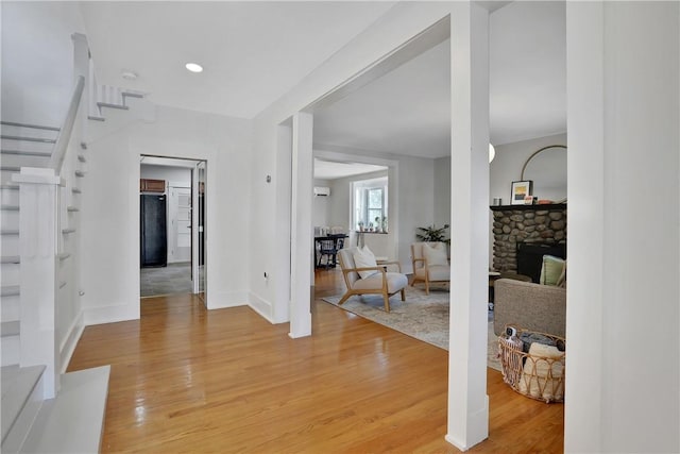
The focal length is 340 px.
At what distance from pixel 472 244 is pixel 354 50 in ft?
5.50

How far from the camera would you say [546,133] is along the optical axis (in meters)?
5.19

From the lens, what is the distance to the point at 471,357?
1.66 meters

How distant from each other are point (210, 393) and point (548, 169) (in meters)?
5.45

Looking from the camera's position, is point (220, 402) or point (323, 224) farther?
point (323, 224)

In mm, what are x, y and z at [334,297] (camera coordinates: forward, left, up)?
(5039, 87, -1043)

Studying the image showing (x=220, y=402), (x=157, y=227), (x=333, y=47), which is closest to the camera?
(x=220, y=402)

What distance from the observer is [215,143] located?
4309 millimetres

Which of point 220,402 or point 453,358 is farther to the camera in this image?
point 220,402

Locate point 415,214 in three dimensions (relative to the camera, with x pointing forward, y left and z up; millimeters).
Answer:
(7141, -1601, 269)

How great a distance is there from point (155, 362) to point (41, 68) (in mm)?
3168

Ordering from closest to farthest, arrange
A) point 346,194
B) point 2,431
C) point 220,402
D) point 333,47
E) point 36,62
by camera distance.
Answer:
point 2,431 → point 220,402 → point 333,47 → point 36,62 → point 346,194

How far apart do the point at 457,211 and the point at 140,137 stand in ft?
12.2

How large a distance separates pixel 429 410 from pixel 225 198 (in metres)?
3.44

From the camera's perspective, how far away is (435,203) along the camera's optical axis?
7.34m

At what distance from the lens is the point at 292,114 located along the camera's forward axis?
3.35m

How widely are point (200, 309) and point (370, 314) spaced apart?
2.12 metres

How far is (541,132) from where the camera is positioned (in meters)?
5.16

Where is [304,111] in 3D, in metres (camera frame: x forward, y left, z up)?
(3.20, 0.34, 1.09)

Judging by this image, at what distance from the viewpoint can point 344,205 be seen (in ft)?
33.2

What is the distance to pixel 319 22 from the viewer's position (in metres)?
2.30

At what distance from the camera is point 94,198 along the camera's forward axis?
3656 mm

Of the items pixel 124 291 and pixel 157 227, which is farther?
pixel 157 227
